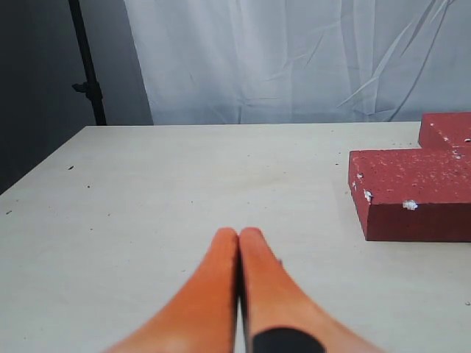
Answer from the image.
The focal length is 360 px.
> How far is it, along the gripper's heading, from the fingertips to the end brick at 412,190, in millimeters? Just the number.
256
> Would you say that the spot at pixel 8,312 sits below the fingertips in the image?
yes
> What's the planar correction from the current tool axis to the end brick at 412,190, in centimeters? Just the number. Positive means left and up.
(-19.0, -9.7)
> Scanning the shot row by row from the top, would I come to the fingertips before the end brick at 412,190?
no
